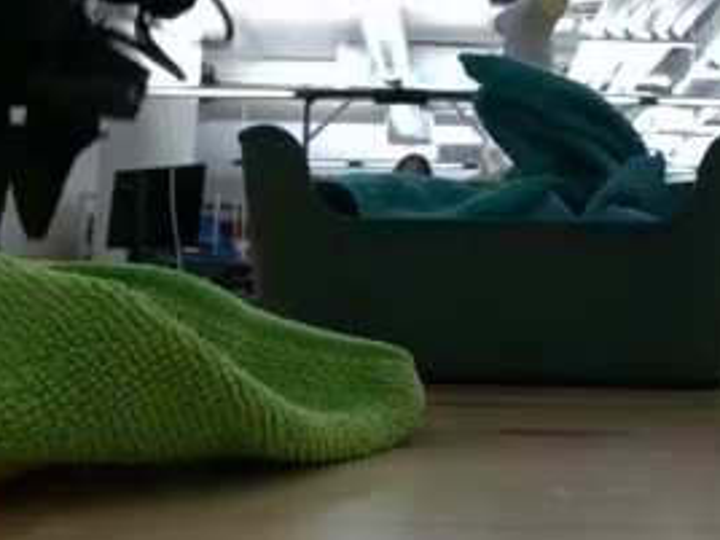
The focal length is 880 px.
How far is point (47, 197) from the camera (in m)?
0.534
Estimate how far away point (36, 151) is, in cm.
52.2
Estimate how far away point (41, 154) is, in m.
0.525
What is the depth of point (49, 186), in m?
0.532
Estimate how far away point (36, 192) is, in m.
0.527
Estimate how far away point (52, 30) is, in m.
0.533
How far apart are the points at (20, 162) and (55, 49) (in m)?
0.076
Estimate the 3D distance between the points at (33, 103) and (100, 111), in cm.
3.4
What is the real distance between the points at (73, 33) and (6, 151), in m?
0.091
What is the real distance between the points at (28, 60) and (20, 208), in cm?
8.9
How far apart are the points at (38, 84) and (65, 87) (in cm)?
1.3
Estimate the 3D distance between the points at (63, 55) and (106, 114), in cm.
7.8
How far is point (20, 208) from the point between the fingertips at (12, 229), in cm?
3.9
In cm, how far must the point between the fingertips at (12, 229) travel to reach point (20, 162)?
6.6
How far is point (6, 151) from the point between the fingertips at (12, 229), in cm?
6.9
